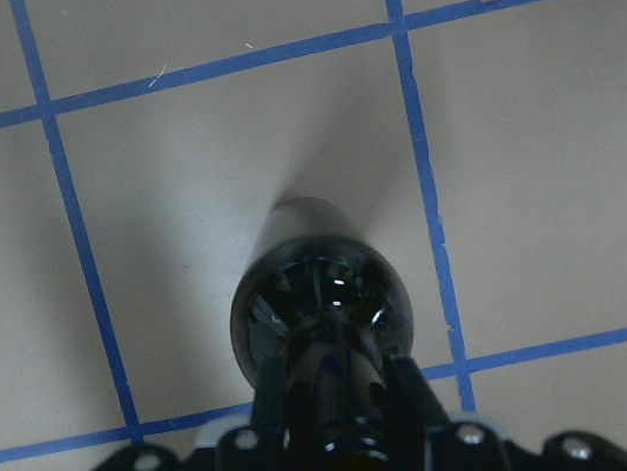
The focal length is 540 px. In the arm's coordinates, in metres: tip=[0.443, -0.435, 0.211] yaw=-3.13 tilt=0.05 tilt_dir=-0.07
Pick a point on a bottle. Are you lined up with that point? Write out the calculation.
Bottle: pixel (324, 320)
Where the gripper would land: (338, 389)
Gap right in the image: about -0.004 m
Gap up in the image: about 0.009 m
Image right, in the arm's axes = (cos(yaw), sin(yaw)) = (cos(-3.13), sin(-3.13)) = (-1.000, -0.012)
Image up, in the arm's axes = (-sin(yaw), cos(yaw)) = (0.012, -1.000)
Move = gap right * image right + gap up * image up = -0.004 * (-1.000, -0.012) + 0.009 * (0.012, -1.000) = (0.004, -0.009) m
New position = tip + move = (0.443, -0.435) + (0.004, -0.009) = (0.447, -0.444) m
Length of the move = sqrt(0.004^2 + (-0.009)^2) = 0.010 m
Lined up (within 0.02 m)? 0.010 < 0.02, so yes
